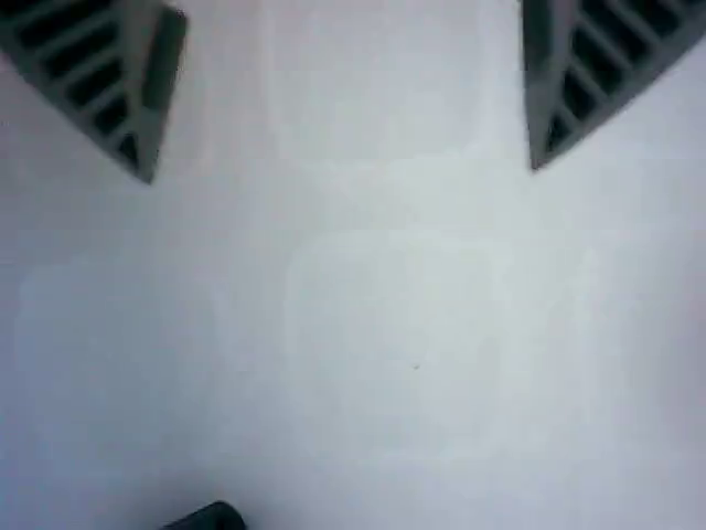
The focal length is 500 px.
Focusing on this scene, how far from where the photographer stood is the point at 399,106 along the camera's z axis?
242 mm

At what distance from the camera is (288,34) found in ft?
0.773

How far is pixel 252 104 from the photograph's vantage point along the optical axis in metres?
0.234

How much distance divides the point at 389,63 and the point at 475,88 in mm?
44

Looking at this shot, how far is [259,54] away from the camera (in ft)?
0.770

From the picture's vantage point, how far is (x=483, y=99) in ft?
0.804

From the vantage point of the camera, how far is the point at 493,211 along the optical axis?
243 mm

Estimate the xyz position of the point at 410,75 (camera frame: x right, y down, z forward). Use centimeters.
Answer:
(3.4, -8.8, 24.3)

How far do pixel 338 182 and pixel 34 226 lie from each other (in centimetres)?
13.5

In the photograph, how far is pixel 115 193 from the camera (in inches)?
8.81

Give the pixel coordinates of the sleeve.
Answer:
[204,517]

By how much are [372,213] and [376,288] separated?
0.035 meters

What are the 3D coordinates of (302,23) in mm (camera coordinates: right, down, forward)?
(-18, -110, 236)

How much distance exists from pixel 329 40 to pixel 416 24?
0.142 feet

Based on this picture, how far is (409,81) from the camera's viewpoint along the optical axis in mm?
243
